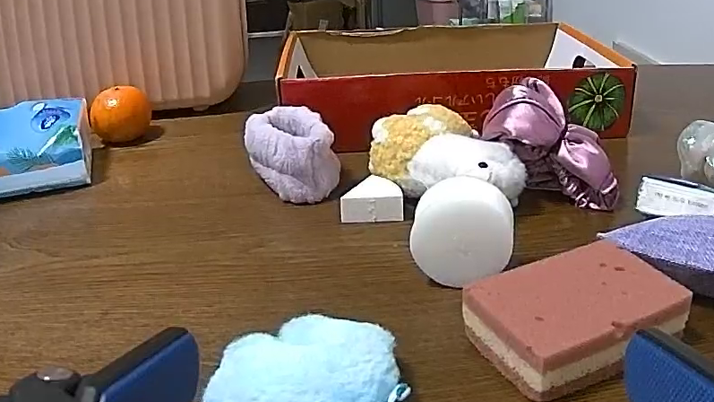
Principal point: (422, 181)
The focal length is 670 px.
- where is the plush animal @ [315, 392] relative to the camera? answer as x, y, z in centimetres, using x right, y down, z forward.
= (-4.0, 9.0, 25.7)
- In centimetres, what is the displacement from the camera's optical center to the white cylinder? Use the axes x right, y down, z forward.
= (2.6, 4.2, 38.0)
